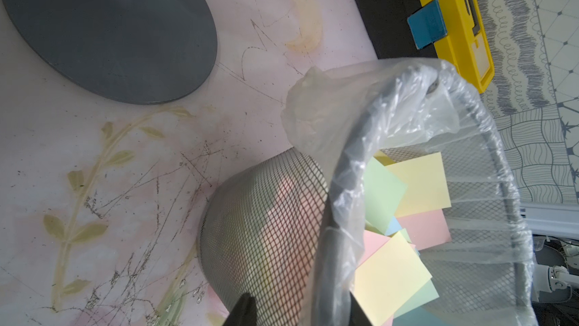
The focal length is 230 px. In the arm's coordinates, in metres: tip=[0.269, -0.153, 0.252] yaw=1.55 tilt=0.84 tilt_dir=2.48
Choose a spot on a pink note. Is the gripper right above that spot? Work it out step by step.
Pink note: pixel (425, 226)
Spot straight below the gripper: (232, 268)
Error right in the image: about 0.176 m
Error up in the image: about 0.026 m
Image right, in the arm's axes = (cos(yaw), sin(yaw)) = (cos(1.55), sin(1.55)) = (0.021, 1.000)
Image up, in the arm's axes = (-sin(yaw), cos(yaw)) = (-1.000, 0.021)
Move = error right * image right + error up * image up = 0.176 * (0.021, 1.000) + 0.026 * (-1.000, 0.021) = (-0.022, 0.177) m
New position = tip + move = (0.269, -0.153) + (-0.022, 0.177) = (0.247, 0.024) m
Length of the move = sqrt((-0.022)^2 + 0.177^2) = 0.178 m
Lined up (within 0.02 m)? 0.178 >= 0.02, so no
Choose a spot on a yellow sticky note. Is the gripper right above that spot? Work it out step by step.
Yellow sticky note: pixel (421, 172)
Spot straight below the gripper: (232, 268)
Error right in the image: about 0.154 m
Error up in the image: about 0.072 m
Image right, in the arm's axes = (cos(yaw), sin(yaw)) = (cos(1.55), sin(1.55)) = (0.021, 1.000)
Image up, in the arm's axes = (-sin(yaw), cos(yaw)) = (-1.000, 0.021)
Move = error right * image right + error up * image up = 0.154 * (0.021, 1.000) + 0.072 * (-1.000, 0.021) = (-0.069, 0.156) m
New position = tip + move = (0.269, -0.153) + (-0.069, 0.156) = (0.200, 0.003) m
Length of the move = sqrt((-0.069)^2 + 0.156^2) = 0.171 m
Lined up (within 0.02 m)? 0.171 >= 0.02, so no
